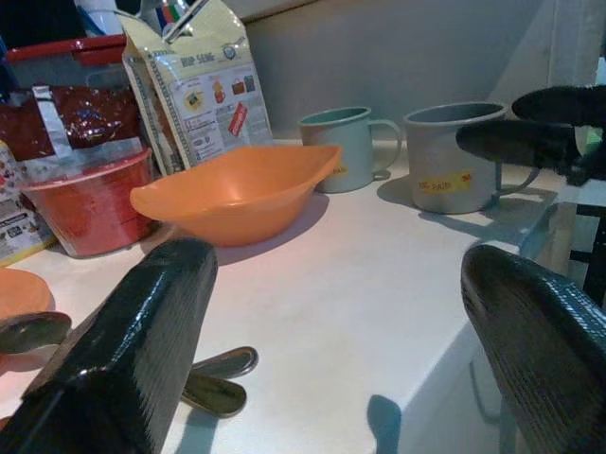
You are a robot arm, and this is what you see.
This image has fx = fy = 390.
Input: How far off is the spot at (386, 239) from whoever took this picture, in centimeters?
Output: Around 31.0 cm
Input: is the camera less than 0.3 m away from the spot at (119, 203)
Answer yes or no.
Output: No
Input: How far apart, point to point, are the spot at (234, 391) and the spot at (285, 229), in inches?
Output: Around 7.3 in
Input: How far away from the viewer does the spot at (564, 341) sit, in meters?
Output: Around 0.063 m
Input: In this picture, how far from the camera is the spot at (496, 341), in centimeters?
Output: Around 8.4 cm
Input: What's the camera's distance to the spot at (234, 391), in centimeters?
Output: Around 18.8 cm
